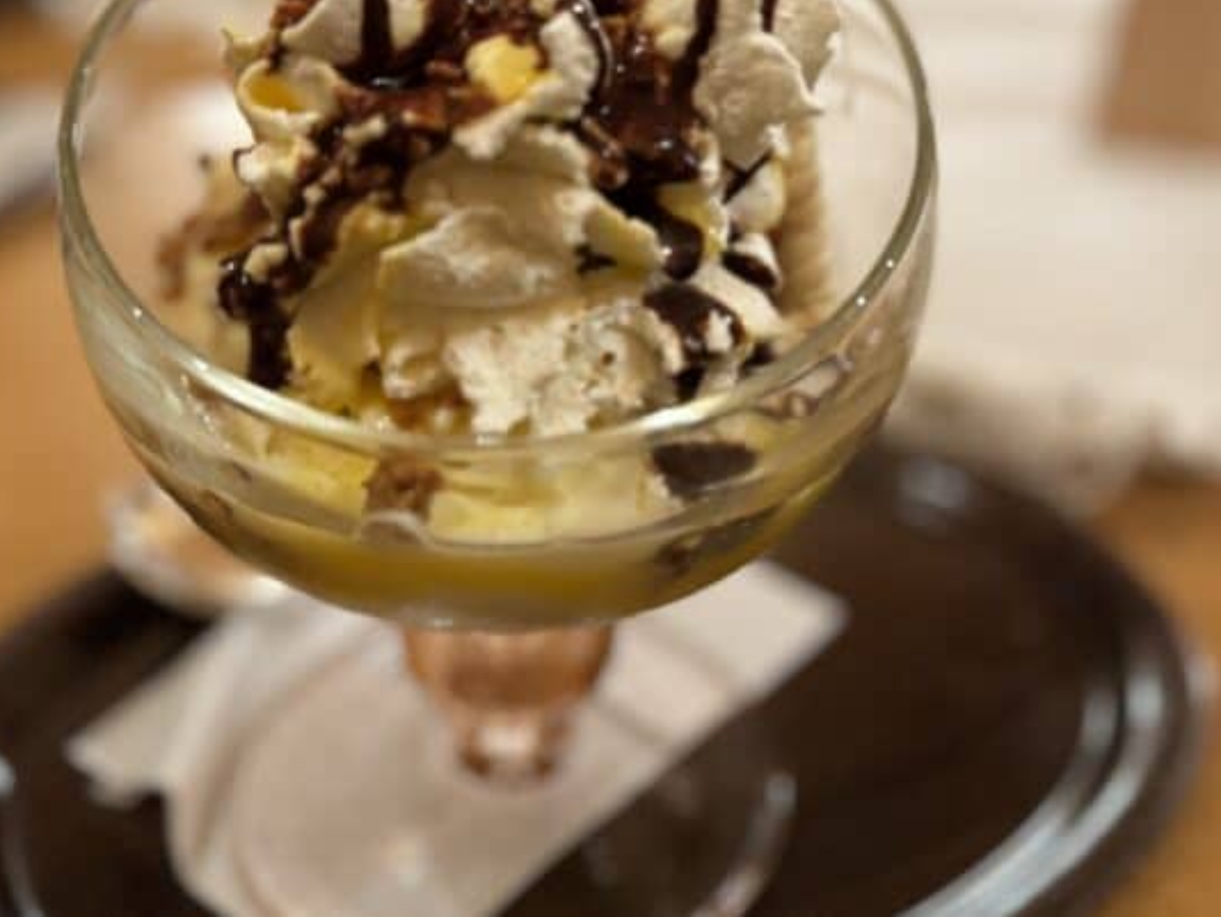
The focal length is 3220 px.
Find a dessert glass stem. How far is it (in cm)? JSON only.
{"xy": [508, 691], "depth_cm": 45.7}
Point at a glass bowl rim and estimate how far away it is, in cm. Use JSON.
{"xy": [456, 444], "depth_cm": 38.3}
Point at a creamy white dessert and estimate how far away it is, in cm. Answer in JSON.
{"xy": [511, 142], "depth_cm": 39.2}
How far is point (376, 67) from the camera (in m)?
0.400
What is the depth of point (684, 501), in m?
0.394
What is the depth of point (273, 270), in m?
0.405
